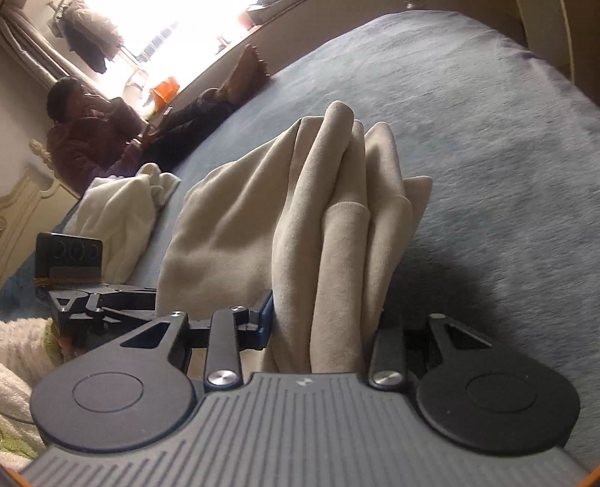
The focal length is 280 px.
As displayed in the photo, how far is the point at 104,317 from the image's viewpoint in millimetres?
154

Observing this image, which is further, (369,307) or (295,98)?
(295,98)

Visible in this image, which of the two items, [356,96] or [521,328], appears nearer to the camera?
[521,328]

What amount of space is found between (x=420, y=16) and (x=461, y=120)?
19.35 inches

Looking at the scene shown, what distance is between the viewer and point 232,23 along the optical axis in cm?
170.0

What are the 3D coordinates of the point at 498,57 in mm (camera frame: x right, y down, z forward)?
(300, -265, 292)

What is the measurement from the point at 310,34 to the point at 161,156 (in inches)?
39.67

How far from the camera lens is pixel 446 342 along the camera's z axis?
67 millimetres

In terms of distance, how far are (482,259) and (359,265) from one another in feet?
0.47

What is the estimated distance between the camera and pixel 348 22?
1.15 metres

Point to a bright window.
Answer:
(168, 29)

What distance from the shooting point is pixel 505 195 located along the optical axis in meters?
0.20

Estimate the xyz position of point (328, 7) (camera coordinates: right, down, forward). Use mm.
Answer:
(121, -1135, 1099)

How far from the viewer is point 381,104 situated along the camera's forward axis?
37.3 centimetres

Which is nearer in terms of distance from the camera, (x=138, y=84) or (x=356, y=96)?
(x=356, y=96)

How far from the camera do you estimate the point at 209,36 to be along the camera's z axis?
178.1cm

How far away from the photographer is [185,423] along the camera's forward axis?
0.04 m

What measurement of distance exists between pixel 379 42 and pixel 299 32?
0.98 metres
